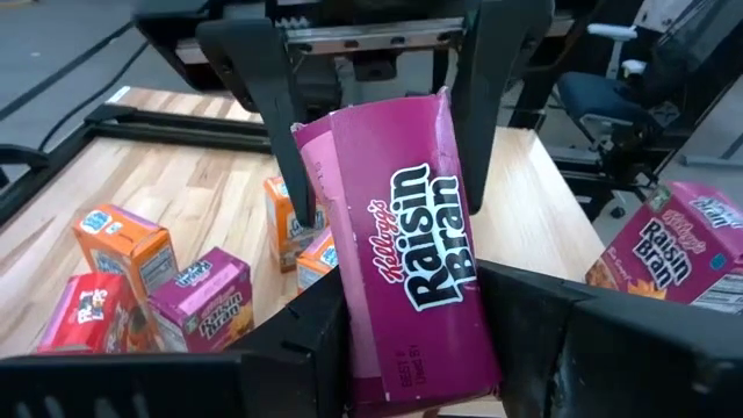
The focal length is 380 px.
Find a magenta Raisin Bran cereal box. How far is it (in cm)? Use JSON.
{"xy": [406, 233], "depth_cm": 8.5}
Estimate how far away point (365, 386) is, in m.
0.080
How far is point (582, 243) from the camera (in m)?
0.388
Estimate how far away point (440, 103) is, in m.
0.089
